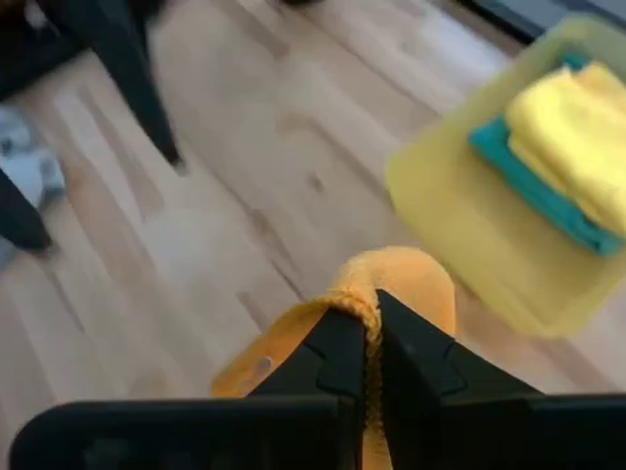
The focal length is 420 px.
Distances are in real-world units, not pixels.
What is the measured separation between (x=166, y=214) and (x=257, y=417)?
1.426ft

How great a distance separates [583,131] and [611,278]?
0.126 meters

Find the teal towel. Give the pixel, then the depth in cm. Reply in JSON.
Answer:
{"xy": [528, 183], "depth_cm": 37.1}

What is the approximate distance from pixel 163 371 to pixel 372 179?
0.260m

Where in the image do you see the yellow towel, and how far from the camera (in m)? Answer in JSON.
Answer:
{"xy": [611, 150], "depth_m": 0.330}

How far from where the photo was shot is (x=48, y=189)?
464 millimetres

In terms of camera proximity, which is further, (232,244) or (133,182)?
(133,182)

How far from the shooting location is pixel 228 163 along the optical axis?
456 mm

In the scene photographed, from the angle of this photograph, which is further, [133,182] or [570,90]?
[133,182]

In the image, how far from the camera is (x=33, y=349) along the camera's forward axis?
40.4cm

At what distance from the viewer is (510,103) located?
16.11 inches

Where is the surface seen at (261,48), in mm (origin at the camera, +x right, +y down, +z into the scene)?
(-62, -227, 521)

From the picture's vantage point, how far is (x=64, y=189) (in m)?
0.478

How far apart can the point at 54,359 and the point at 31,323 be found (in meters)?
0.048

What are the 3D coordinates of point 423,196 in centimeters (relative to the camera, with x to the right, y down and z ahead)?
(10.6, -3.7, 40.2)

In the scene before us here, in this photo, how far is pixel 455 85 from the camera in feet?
1.476

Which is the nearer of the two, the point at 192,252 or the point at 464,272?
the point at 464,272

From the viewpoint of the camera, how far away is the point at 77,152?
49.9 centimetres

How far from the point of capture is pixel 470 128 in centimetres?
42.4
